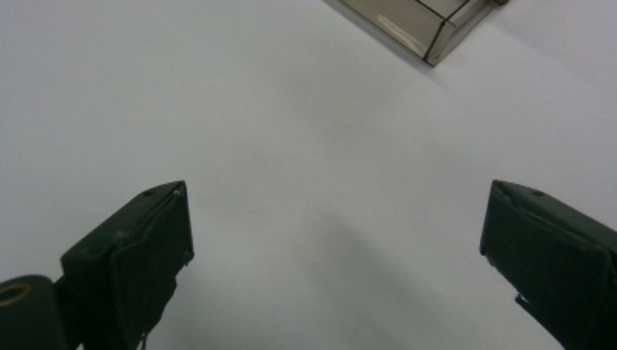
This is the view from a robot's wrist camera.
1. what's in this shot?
Two dark gripper fingers are open over a plain pale surface, with the corner of a smoky, see-through box-like object at the top edge.
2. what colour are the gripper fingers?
black
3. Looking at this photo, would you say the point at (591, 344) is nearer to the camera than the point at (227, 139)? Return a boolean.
True
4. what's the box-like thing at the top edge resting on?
It's resting on the plain white surface.
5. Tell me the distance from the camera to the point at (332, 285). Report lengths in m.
The range from the camera to the point at (332, 285) is 0.143 m.
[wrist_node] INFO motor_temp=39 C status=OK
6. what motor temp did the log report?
The log reported a motor temp of 39 C.
